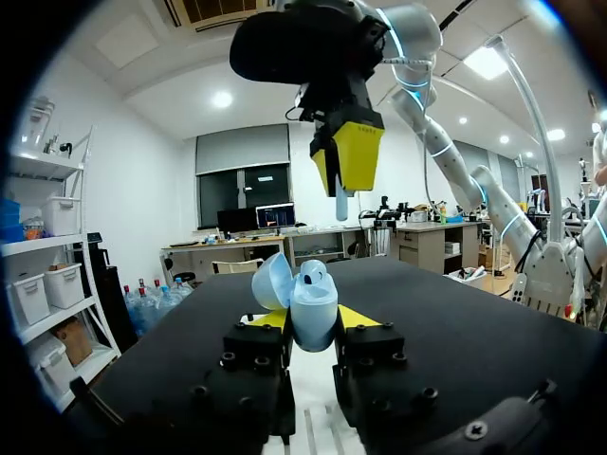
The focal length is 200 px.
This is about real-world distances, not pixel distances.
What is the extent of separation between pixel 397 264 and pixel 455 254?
1.65m

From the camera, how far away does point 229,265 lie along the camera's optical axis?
141.8 centimetres

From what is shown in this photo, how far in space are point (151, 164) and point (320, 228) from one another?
98.82 inches

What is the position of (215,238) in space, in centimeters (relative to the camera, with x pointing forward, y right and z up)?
(230.6, -122.3, -8.7)

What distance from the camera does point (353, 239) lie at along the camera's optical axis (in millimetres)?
2766

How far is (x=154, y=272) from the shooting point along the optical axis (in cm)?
184.7

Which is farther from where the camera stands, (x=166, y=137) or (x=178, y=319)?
(x=166, y=137)

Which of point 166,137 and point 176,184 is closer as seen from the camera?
point 166,137

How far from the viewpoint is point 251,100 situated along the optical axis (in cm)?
206.7

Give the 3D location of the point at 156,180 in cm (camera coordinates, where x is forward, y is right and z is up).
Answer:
(202.5, -210.4, 68.7)

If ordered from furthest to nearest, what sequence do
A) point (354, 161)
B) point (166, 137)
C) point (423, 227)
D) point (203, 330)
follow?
1. point (166, 137)
2. point (423, 227)
3. point (203, 330)
4. point (354, 161)

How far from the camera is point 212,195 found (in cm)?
292.9

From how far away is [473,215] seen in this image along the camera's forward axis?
1.74 metres

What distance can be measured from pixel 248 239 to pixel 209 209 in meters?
1.14

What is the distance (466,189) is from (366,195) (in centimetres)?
247.6

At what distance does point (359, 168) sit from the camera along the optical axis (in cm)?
10.8

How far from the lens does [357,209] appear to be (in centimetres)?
296.7

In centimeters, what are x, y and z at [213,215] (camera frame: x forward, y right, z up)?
(293.6, -159.5, 25.5)

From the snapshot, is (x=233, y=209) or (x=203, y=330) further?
(x=233, y=209)

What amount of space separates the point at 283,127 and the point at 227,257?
2.21 metres

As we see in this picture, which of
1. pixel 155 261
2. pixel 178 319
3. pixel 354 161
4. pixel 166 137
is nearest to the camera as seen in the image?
pixel 354 161

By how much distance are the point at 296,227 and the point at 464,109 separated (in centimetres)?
319.6

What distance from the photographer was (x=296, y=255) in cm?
266.3
